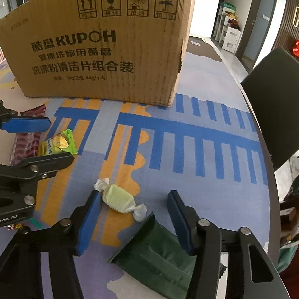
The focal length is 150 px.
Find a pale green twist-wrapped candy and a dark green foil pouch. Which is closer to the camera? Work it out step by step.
Pale green twist-wrapped candy: pixel (118, 199), depth: about 11.5 cm
Dark green foil pouch: pixel (156, 255), depth: about 9.2 cm
Comparison: 9.2 < 11.5
Answer: dark green foil pouch
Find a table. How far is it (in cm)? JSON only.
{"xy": [217, 156], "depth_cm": 14.5}
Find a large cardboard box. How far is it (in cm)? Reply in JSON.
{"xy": [102, 48], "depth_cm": 11.5}
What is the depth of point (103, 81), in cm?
15.4
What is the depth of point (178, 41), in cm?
9.6
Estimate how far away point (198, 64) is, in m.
0.247
